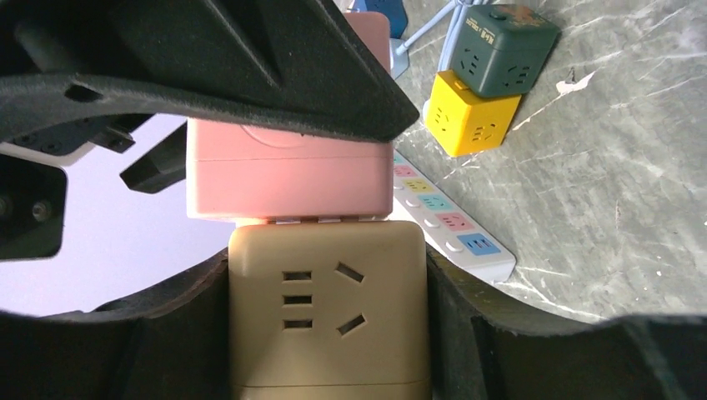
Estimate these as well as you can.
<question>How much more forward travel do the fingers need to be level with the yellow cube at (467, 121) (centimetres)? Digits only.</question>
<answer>17.6</answer>
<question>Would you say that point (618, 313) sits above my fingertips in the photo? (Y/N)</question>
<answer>N</answer>
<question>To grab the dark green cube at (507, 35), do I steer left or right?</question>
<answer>right</answer>
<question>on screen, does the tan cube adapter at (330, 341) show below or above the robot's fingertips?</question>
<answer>below</answer>
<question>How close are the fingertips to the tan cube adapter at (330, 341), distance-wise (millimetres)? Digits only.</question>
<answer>55</answer>
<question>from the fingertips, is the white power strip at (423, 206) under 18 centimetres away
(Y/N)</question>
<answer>N</answer>
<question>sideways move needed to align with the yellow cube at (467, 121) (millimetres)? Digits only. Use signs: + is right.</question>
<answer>105</answer>
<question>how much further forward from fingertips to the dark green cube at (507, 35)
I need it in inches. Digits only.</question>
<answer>7.4</answer>
